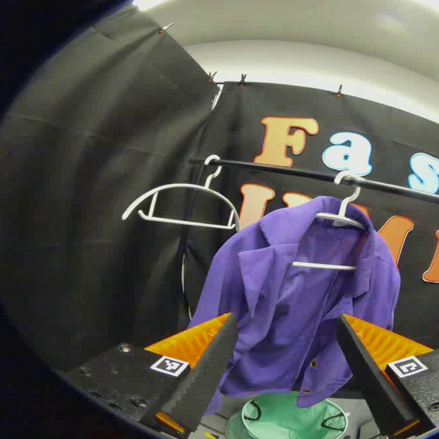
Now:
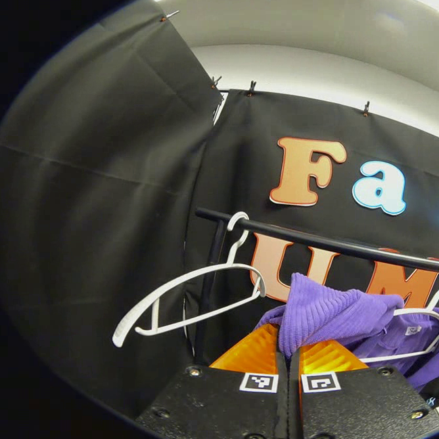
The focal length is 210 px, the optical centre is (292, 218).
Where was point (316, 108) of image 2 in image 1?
[295, 92]
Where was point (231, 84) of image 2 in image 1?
[225, 77]
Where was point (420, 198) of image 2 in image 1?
[386, 162]
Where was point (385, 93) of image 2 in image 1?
[363, 77]
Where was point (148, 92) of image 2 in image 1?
[157, 88]
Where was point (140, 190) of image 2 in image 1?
[153, 158]
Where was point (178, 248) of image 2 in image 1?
[181, 208]
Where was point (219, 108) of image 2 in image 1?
[216, 96]
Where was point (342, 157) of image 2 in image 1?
[314, 130]
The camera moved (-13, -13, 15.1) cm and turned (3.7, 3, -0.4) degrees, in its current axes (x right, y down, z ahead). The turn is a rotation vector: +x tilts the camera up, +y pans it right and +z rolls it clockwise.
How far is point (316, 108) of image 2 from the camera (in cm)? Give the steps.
Same point in image 1: (295, 92)
Lens distortion: too large to triangulate
Estimated depth ~ 80.0 cm
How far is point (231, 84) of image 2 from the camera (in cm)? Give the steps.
Same point in image 1: (225, 77)
Lens distortion: too large to triangulate
Estimated depth ~ 82.6 cm
